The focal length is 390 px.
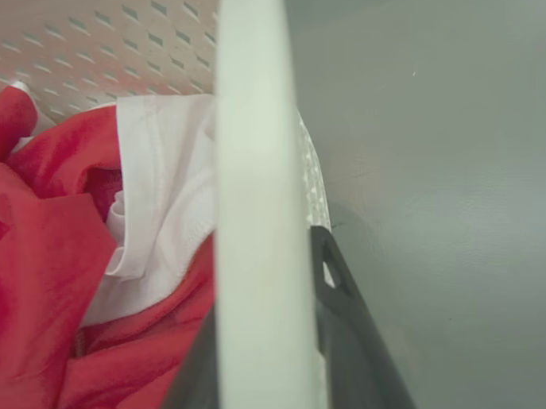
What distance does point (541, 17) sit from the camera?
289 millimetres

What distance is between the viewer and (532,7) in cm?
29.2

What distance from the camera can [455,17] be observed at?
287mm

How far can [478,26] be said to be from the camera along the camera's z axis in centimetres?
28.6

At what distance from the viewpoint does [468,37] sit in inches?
11.15
